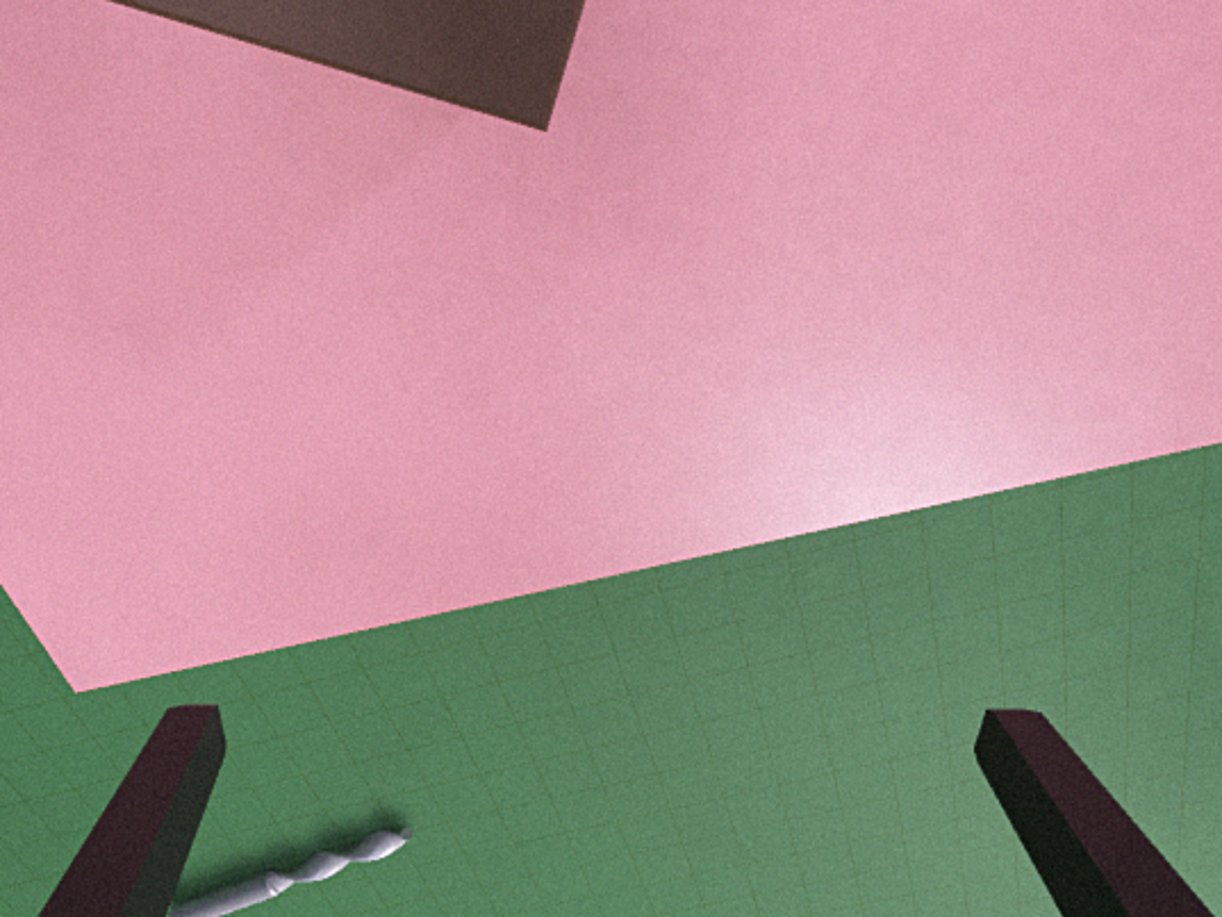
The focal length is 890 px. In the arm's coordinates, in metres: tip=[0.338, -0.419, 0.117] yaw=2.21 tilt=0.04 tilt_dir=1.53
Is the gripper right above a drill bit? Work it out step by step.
Drill bit: pixel (283, 879)
Spot straight below the gripper: (559, 444)
Gap right in the image ~ -0.080 m
Gap up in the image ~ -0.144 m
Image right, in the arm's axes = (cos(yaw), sin(yaw)) = (cos(2.21), sin(2.21)) = (-0.597, 0.803)
Image up, in the arm's axes = (-sin(yaw), cos(yaw)) = (-0.803, -0.597)
Move = gap right * image right + gap up * image up = -0.080 * (-0.597, 0.803) + (-0.144) * (-0.803, -0.597) = (0.163, 0.022) m
New position = tip + move = (0.338, -0.419) + (0.163, 0.022) = (0.501, -0.397) m
Distance to move = sqrt(0.163**2 + 0.022**2) = 0.164 m
Lined up (within 0.02 m)? 0.164 >= 0.02, so no
